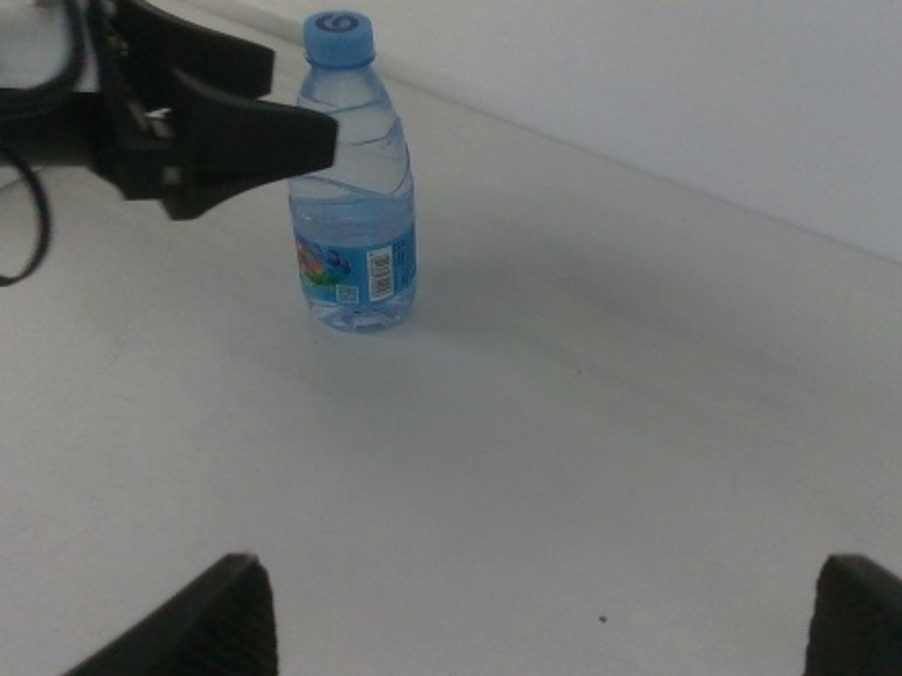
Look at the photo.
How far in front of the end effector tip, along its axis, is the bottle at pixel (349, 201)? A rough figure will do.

14 inches.

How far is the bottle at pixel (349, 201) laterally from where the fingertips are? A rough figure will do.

Left 3 inches.

